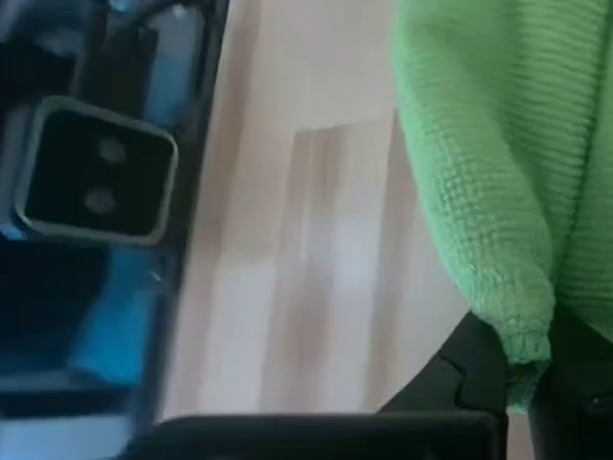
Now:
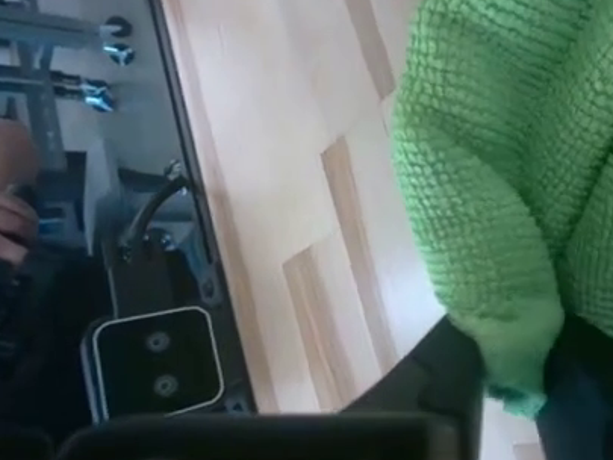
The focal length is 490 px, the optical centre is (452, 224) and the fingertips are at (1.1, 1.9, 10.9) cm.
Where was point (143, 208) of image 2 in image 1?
[146, 1]
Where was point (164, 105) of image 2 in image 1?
out of view
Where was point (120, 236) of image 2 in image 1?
[108, 20]
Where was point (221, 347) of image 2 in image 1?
[177, 188]
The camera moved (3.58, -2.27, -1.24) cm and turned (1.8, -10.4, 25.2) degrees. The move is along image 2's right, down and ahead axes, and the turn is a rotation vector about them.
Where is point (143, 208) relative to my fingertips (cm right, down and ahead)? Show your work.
Same point in image 1: (146, 1)
Lens distortion: small
Without the rotation = (146, 1) rotated by (-1.8, 10.4, -25.2) degrees = (205, 156)
Parallax in x = 205 - 143 = 62 px
Pixels from centre = 205 - 452 = -247 px
Depth = (focal length × move right - pixels from centre × move ahead) / parallax = (490 × 3.58 - (-247) × (-1.24)) / 62 = (1754.2 - 306.28) / 62 = 1447.92 / 62 = 23.4 cm
Right of the camera ≈ -14.9 cm
Down from the camera ≈ -0.8 cm
Offset = (right, down, depth) - fingertips = (-14.9, -0.8, 23.4) - (1.1, 1.9, 10.9) = (-16.0, -2.7, 12.5) cm
Between the fingers? no
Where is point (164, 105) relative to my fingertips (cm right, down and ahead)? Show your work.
Same point in image 1: out of view, so can't triangulate
Depth ≈ 25.9 cm
Right of the camera ≈ -15.4 cm
Down from the camera ≈ -6.4 cm
Offset = (right, down, depth) - fingertips = (-15.4, -6.4, 25.9) - (1.1, 1.9, 10.9) = (-16.5, -8.3, 15.0) cm
Between the fingers? no
